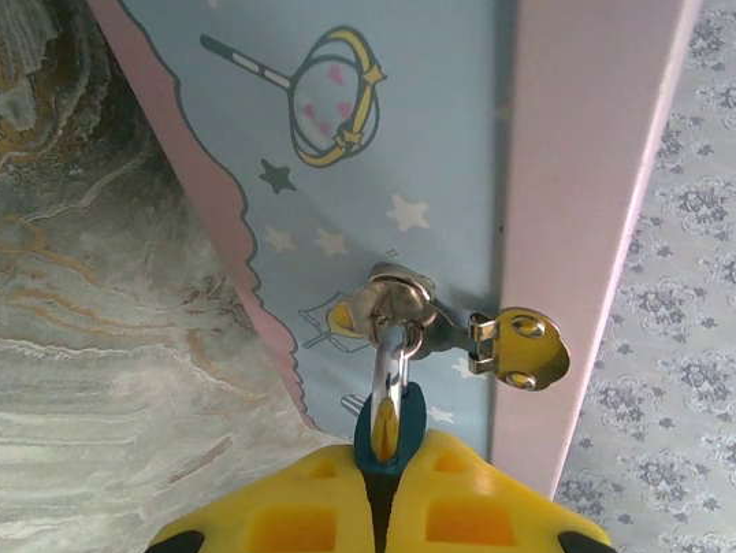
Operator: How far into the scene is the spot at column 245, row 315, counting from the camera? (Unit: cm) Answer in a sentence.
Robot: From the lens, the spot at column 245, row 315 is about 16.5 cm away.
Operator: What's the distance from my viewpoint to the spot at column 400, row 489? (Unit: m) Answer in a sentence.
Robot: Seen from the camera, the spot at column 400, row 489 lies at a depth of 0.073 m.
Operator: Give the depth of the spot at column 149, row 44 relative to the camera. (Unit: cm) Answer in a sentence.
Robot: Looking through the camera, the spot at column 149, row 44 is about 7.3 cm away.
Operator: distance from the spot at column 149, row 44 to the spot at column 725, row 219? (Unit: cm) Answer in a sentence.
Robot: The straight-line distance between the spot at column 149, row 44 and the spot at column 725, row 219 is 63.6 cm.
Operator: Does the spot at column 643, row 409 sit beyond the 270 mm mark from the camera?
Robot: Yes
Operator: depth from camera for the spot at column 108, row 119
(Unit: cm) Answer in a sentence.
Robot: From the lens, the spot at column 108, row 119 is about 10.8 cm away.
